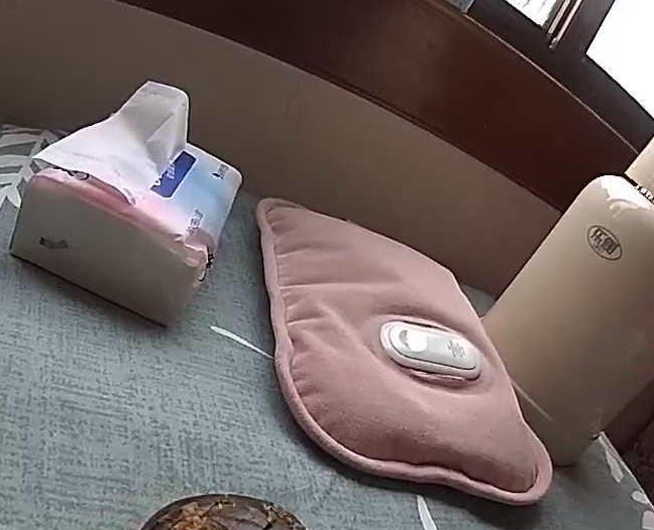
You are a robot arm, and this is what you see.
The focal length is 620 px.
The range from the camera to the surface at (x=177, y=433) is 0.229 metres.
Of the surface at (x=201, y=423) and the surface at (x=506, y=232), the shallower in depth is the surface at (x=201, y=423).
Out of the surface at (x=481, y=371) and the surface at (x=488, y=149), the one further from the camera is the surface at (x=488, y=149).
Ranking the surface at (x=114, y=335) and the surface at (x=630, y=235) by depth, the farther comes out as the surface at (x=630, y=235).
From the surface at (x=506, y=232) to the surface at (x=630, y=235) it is 0.301 metres.
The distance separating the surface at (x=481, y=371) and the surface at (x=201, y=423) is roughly 0.174 metres.
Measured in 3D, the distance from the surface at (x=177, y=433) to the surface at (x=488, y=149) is 0.473 metres.
